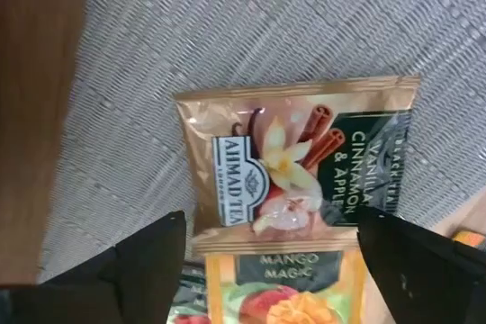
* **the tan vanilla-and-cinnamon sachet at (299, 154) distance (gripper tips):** 3.1 cm
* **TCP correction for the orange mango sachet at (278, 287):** 0.3 cm to the right / 2.5 cm down
